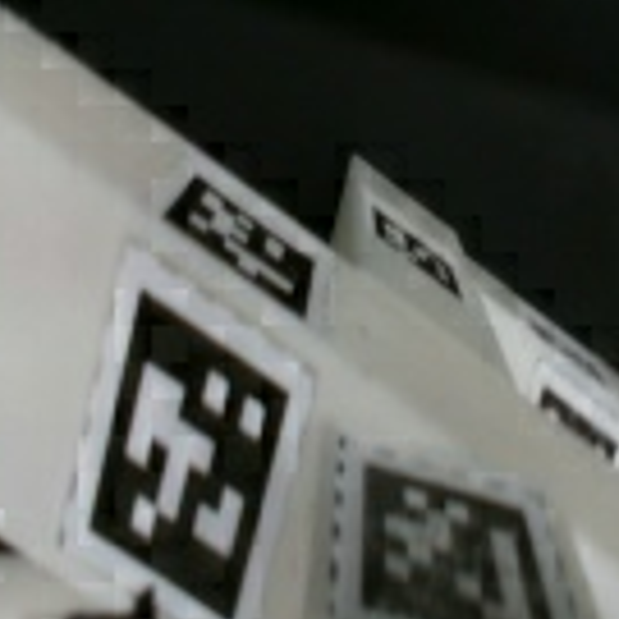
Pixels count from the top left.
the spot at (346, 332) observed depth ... 9.5 centimetres.
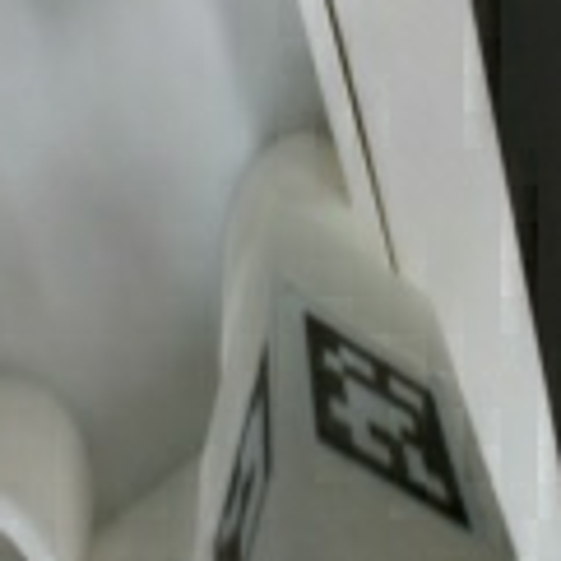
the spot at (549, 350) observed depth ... 16.4 centimetres.
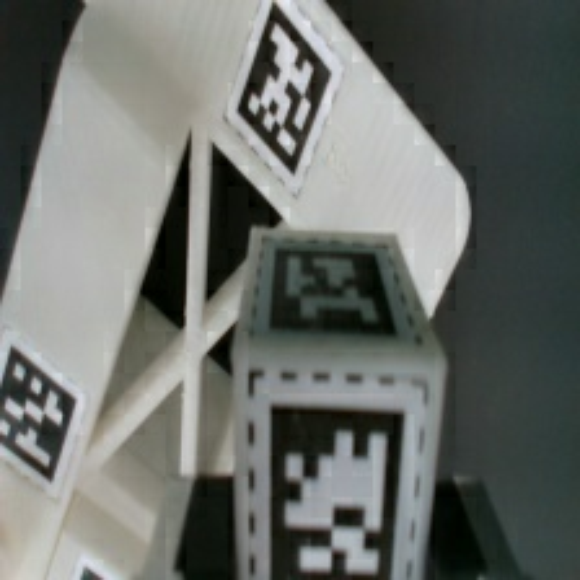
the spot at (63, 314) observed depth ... 12.0 centimetres.
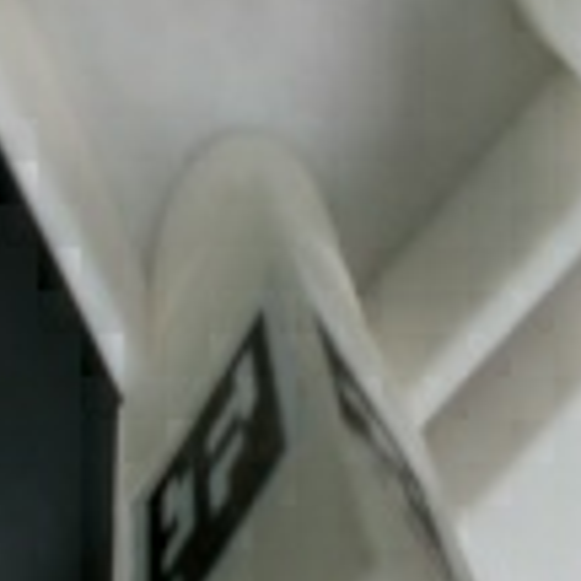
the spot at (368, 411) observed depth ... 9.6 centimetres.
